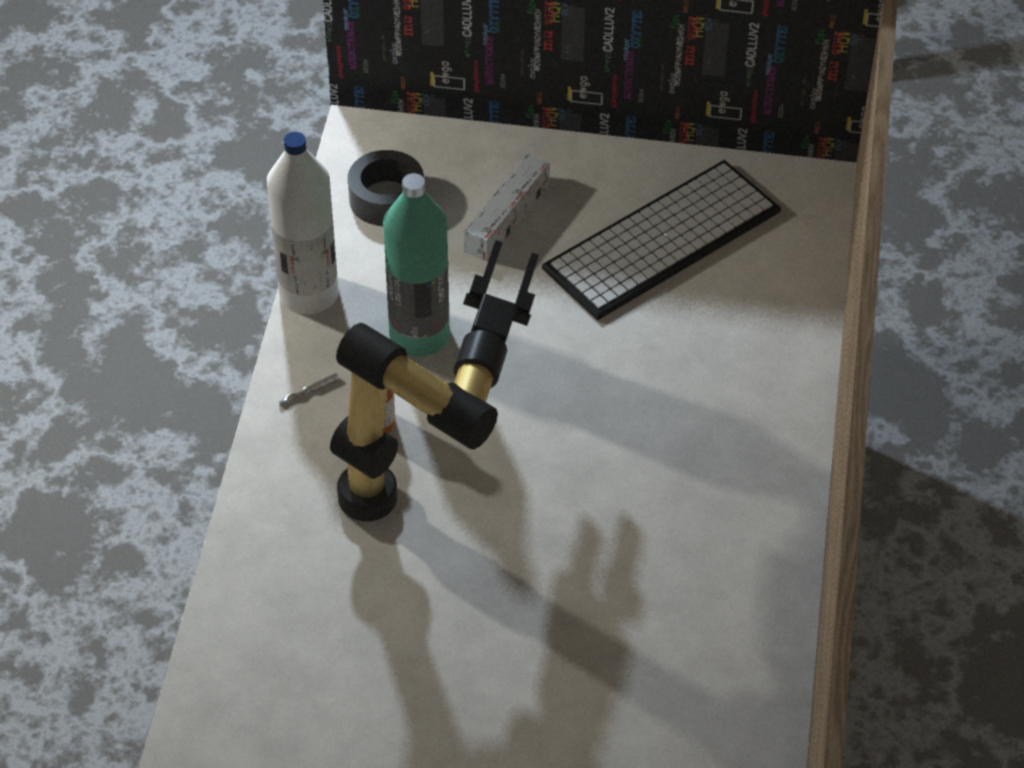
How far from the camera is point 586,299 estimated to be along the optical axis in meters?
3.432

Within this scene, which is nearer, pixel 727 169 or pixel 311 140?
pixel 727 169

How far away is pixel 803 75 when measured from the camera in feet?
11.691

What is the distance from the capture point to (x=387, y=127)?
368.0 centimetres

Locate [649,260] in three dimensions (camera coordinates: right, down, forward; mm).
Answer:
(203, -182, 3478)

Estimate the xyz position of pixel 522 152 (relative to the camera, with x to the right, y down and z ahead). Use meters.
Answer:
(0.016, -0.358, 3.646)

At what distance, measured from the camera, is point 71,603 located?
13.011ft

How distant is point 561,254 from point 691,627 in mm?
672

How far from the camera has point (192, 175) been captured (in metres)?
4.614

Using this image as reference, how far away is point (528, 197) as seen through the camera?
354.5 centimetres

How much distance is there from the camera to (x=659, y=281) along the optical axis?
11.364 feet

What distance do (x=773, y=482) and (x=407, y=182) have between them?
64.8cm

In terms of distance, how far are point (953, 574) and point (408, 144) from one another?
1202 millimetres

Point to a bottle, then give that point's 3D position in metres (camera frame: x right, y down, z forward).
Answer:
[417, 270], at (-0.130, -0.156, 3.240)

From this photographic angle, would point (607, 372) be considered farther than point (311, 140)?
No

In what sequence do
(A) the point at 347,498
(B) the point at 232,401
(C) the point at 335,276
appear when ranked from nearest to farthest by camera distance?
(A) the point at 347,498 < (C) the point at 335,276 < (B) the point at 232,401

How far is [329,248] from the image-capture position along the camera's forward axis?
11.005 ft

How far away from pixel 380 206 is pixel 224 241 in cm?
105.2
